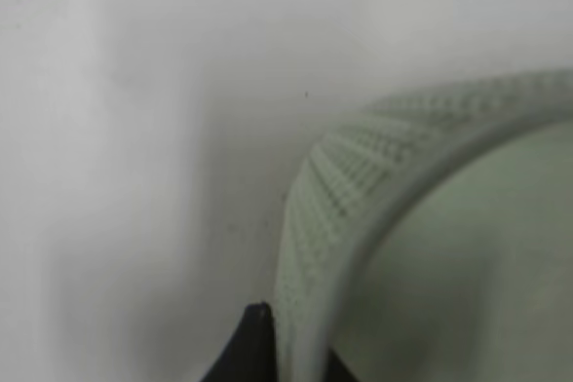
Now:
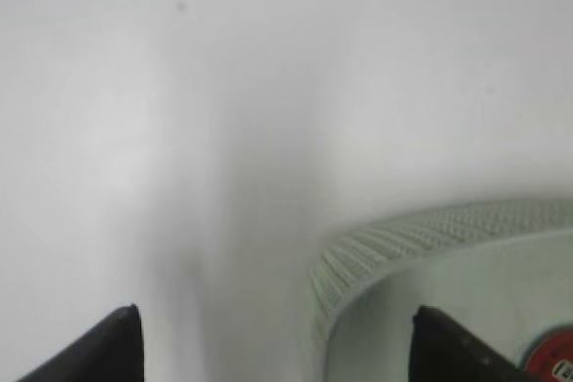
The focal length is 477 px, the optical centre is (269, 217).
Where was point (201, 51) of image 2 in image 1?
out of view
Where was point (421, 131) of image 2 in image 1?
out of view
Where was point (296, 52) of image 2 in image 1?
out of view
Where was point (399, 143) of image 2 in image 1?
out of view
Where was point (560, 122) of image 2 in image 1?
out of view
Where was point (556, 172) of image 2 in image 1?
out of view
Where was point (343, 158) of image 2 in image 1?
out of view
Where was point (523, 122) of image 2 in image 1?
out of view
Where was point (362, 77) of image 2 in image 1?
out of view
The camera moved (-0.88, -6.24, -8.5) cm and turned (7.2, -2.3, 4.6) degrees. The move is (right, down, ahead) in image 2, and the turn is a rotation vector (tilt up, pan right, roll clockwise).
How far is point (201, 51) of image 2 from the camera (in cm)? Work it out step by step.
Same point in image 1: out of view, so can't triangulate
Depth by eye ≈ 21.6 cm
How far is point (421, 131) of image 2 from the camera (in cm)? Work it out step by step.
Same point in image 1: out of view, so can't triangulate
Depth by eye ≈ 23.7 cm
